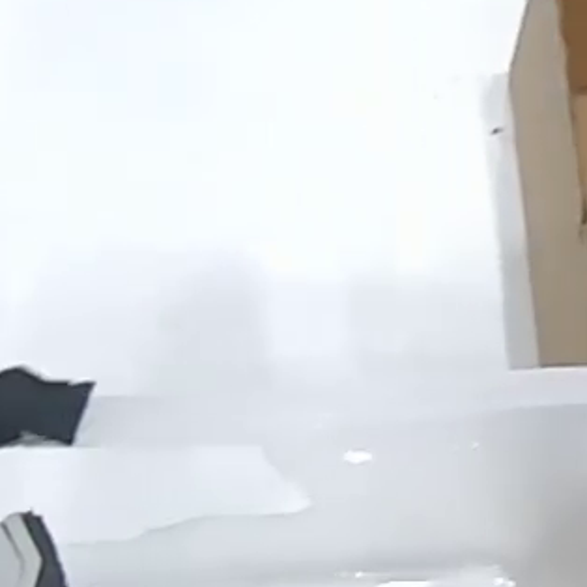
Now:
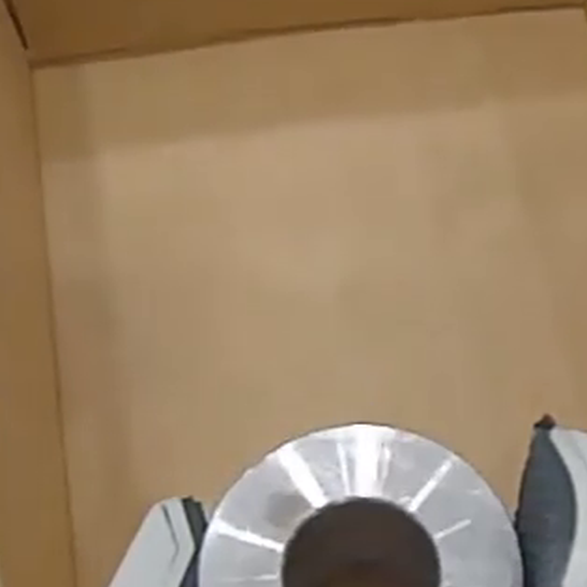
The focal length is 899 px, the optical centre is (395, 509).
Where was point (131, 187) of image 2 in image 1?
out of view
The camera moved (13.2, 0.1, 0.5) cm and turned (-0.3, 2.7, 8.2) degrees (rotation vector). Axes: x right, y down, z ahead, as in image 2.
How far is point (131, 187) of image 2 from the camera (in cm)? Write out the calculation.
Match in image 1: out of view, so can't triangulate
Depth ≈ 29.4 cm
